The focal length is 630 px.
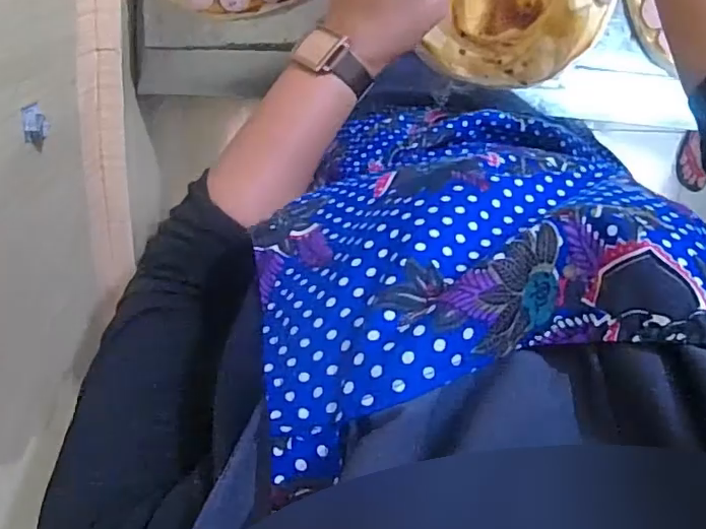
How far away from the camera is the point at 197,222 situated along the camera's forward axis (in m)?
0.40

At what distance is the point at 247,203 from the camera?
388 mm

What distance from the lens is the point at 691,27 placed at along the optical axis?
13.37 inches

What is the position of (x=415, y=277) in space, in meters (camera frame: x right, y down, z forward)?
(0.024, 0.005, 0.244)

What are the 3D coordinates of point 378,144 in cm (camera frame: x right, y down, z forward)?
(2.1, -9.8, 50.0)

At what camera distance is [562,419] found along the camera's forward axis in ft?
0.71

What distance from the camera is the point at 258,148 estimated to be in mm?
396

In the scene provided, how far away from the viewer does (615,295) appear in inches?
8.63

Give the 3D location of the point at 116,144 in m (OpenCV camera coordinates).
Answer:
(-0.220, -0.106, 0.540)

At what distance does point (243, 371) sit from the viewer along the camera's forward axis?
25.7cm

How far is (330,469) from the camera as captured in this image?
20.7cm

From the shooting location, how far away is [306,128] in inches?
15.62
